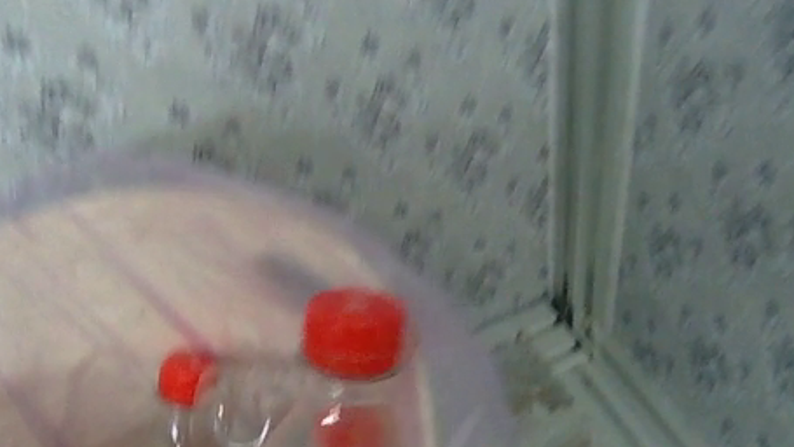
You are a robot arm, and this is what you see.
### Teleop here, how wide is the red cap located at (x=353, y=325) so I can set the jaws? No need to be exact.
About 29 mm, judging by the image.

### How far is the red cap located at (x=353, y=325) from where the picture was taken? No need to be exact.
Maybe 196 mm.

